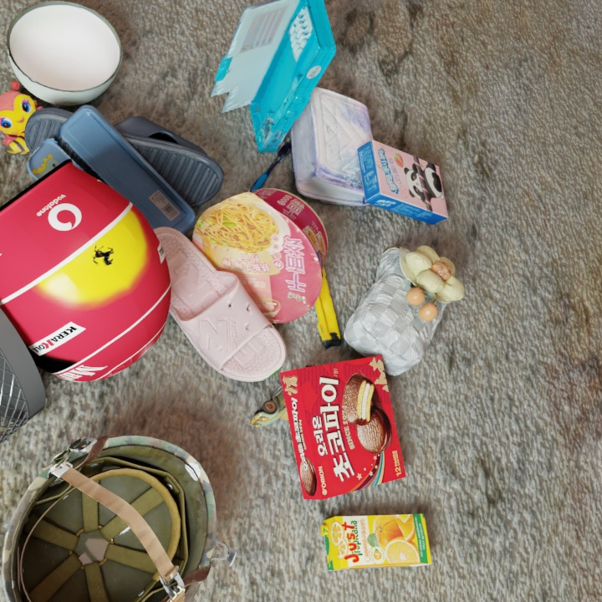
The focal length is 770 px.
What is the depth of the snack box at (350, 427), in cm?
93.5
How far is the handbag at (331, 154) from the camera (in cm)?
112.2
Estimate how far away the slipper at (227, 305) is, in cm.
94.9
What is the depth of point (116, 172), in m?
0.948
